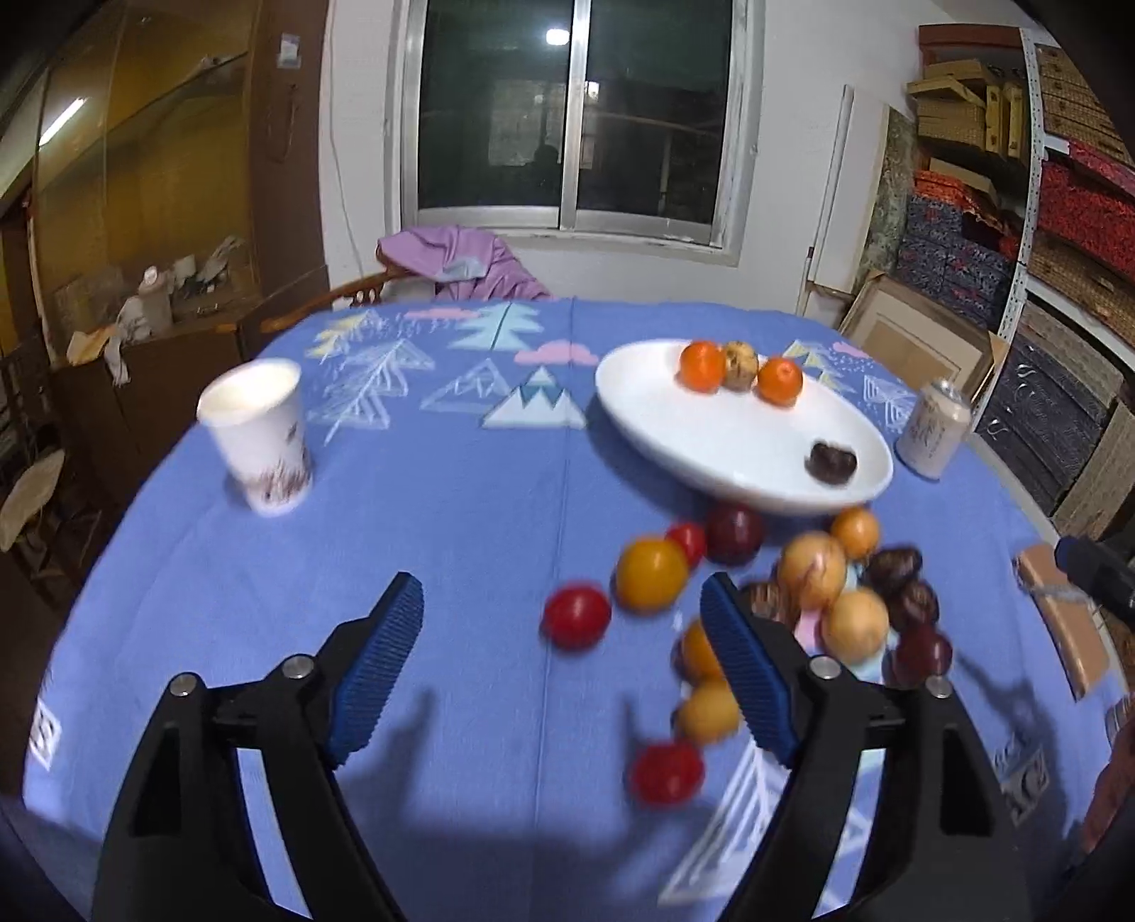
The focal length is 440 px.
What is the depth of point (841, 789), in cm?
4.1
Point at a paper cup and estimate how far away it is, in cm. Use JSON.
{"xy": [259, 432], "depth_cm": 21.2}
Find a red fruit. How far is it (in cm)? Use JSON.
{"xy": [575, 615], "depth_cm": 18.5}
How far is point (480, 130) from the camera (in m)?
1.11
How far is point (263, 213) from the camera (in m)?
0.77
